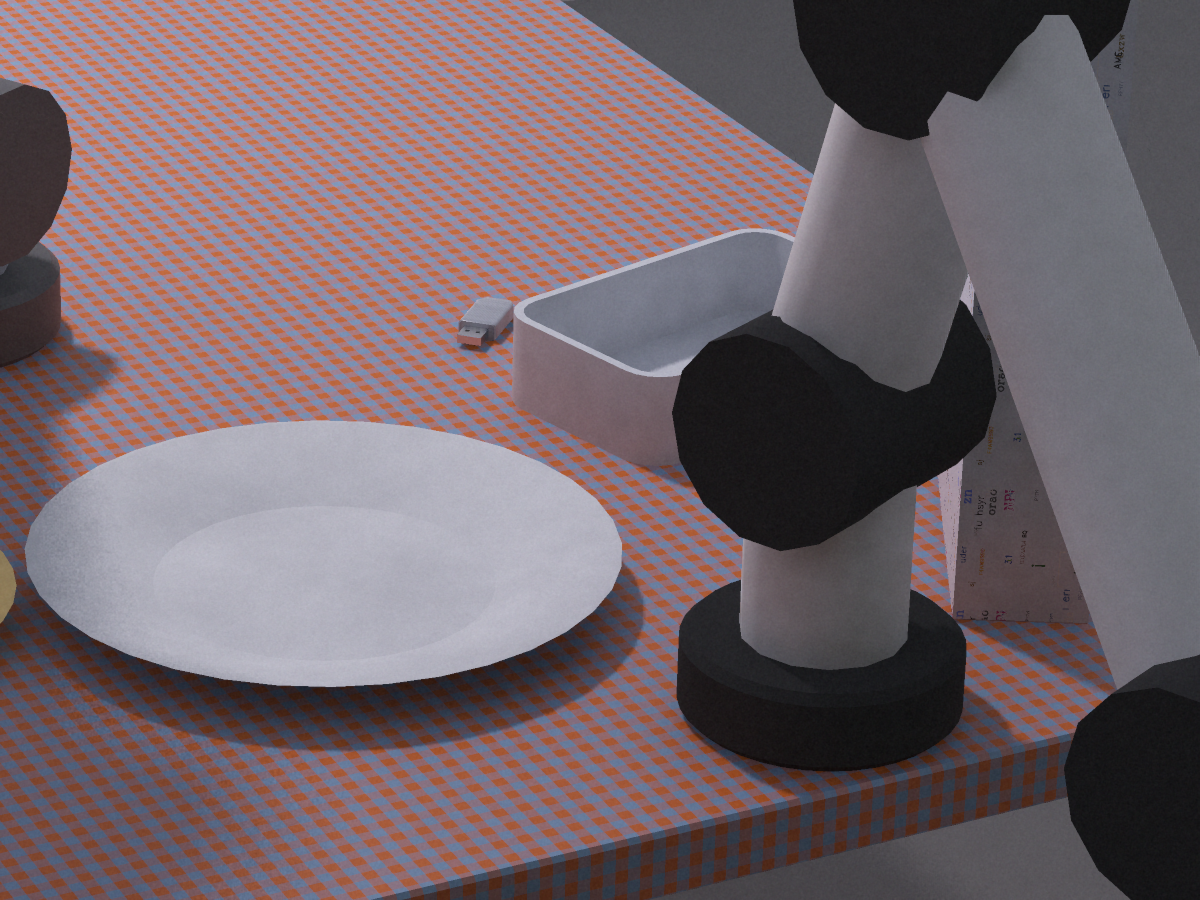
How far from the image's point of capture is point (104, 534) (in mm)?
2004

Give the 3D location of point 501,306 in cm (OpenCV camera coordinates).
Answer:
(-4.7, -6.9, 224.6)

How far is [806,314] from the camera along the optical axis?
70.84 inches

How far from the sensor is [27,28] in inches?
102.40

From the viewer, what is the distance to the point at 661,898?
299.2 centimetres

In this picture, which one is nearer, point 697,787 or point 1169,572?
point 1169,572

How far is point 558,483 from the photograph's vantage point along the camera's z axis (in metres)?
2.045

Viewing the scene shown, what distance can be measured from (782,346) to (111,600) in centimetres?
33.3

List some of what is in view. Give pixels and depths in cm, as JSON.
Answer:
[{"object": "USB stick", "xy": [484, 321], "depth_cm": 222.9}]

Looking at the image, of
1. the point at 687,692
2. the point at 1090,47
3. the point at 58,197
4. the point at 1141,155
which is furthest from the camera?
the point at 1141,155

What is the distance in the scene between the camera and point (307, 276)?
2.295 metres

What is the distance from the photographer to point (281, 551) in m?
2.012

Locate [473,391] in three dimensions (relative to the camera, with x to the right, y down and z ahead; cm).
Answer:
(-5.9, -2.7, 217.7)

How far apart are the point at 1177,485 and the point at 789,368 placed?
8.06 inches

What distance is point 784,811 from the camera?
183.4 cm

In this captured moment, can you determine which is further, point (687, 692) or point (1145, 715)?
point (687, 692)

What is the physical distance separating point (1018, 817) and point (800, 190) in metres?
0.802

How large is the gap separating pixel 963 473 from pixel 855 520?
0.137 m
